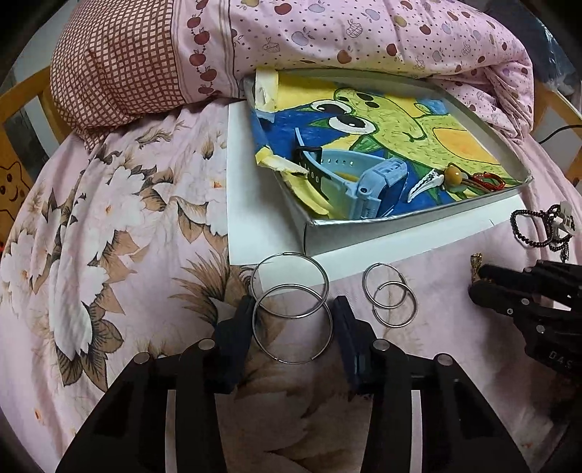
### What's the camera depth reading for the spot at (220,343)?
around 8.1 cm

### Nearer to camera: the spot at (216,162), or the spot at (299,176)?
the spot at (299,176)

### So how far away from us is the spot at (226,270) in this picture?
around 13.0 cm

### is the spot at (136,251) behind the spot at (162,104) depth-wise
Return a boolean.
false

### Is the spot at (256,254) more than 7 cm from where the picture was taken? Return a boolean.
true

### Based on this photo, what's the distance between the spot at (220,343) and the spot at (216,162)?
around 15.4 cm

